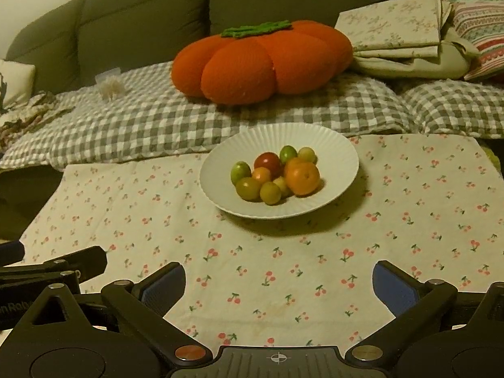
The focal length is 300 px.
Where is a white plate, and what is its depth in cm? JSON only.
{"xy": [336, 154], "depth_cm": 41.3}
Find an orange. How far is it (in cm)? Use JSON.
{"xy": [302, 176], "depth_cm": 35.5}
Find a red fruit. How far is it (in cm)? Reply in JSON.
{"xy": [269, 159], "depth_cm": 41.8}
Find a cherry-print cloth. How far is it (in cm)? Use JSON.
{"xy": [428, 205], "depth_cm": 35.3}
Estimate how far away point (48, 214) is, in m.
0.43
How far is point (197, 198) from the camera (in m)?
0.41
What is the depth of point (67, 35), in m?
0.89
